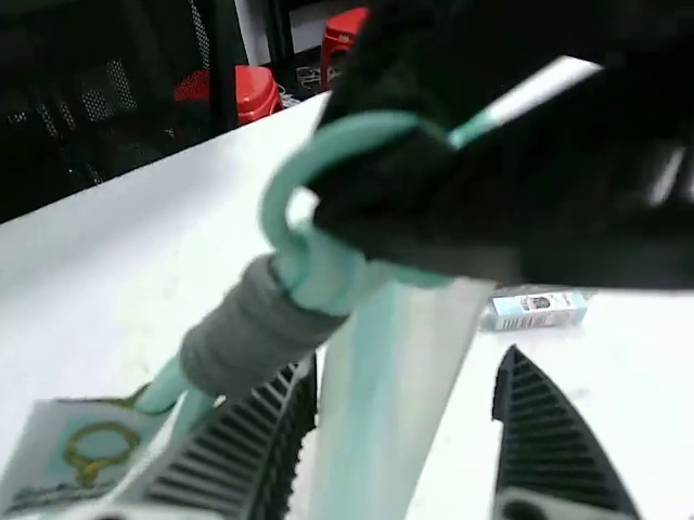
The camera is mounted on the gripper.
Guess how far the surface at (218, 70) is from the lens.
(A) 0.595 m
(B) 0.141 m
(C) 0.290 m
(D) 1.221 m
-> (A)
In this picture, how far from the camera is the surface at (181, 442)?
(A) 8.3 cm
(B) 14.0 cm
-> (A)
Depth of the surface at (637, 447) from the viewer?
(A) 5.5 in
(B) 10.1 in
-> (B)
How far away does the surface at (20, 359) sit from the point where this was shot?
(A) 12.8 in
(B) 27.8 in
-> (A)
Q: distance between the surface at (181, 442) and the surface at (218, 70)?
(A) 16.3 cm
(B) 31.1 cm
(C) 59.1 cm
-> (C)
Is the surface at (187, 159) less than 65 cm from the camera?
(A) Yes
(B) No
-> (A)
